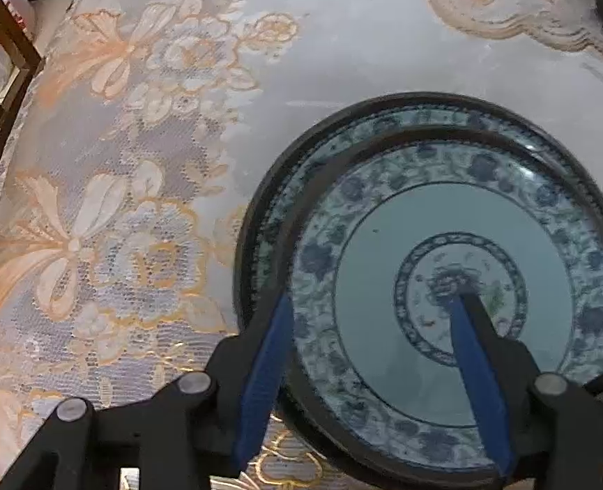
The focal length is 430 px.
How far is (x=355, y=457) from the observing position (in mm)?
133

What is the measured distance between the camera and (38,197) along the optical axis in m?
0.195

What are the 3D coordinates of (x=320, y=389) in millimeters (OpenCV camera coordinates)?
(5, 51, 145)

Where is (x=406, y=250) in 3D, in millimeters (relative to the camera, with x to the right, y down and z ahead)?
(42, 3, 169)

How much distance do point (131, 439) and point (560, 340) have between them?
0.522 feet

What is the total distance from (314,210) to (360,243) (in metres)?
0.022

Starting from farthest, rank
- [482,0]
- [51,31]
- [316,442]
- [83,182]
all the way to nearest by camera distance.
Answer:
1. [51,31]
2. [482,0]
3. [83,182]
4. [316,442]

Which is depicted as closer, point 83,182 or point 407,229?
point 407,229

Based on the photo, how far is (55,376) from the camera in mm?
168

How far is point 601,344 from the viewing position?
0.469ft

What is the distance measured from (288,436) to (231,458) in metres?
0.098

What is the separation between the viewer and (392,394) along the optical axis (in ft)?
0.491

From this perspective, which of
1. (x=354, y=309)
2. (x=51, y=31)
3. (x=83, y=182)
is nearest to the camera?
(x=354, y=309)

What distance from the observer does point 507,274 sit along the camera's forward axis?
0.163 m

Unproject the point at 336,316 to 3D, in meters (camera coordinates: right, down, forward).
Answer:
(0.013, 0.027, 0.159)

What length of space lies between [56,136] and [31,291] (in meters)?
0.086

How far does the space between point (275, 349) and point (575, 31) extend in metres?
0.293

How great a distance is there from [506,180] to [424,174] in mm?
39

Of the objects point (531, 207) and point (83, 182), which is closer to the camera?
point (531, 207)

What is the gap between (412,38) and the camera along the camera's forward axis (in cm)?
22.2

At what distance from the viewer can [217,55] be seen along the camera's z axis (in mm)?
219

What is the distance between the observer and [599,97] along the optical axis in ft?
0.688

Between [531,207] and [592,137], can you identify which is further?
[592,137]
